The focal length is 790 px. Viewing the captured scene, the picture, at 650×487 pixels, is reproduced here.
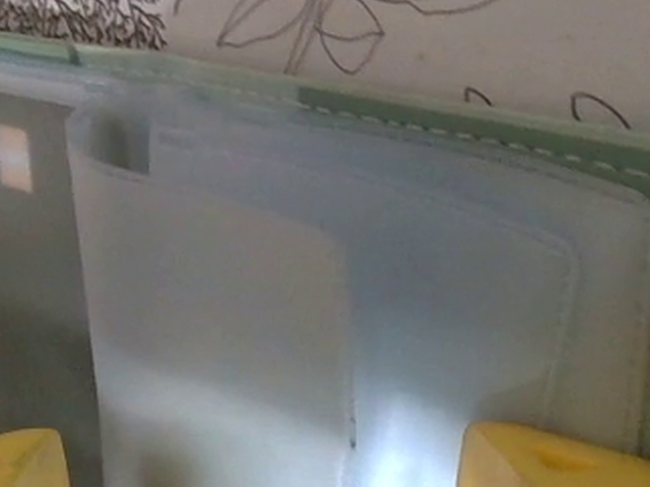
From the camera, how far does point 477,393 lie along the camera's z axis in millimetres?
96

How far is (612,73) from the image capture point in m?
0.08

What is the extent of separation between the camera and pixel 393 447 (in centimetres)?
10.5

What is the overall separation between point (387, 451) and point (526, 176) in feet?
0.14

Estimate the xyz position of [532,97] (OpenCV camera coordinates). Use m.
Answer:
(0.022, -0.016, 0.086)

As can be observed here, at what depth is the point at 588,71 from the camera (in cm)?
8.2

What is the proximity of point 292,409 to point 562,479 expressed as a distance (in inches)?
1.59

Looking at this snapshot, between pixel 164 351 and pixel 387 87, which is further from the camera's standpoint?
pixel 164 351

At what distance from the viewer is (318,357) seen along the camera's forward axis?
0.10m

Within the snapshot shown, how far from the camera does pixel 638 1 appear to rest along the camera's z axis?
0.255 feet

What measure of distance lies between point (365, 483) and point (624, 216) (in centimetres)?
5.1

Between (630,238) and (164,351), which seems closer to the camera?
(630,238)

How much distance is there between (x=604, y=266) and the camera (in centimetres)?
8.4

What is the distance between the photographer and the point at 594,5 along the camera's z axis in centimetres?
8.0

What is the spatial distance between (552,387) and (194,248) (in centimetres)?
4.8

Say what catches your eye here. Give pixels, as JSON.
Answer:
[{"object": "raised clear sleeve leaf", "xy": [210, 365]}]

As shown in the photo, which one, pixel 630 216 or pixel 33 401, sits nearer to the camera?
pixel 630 216

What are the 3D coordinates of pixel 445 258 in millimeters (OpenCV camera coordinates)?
(14, 2, 92)
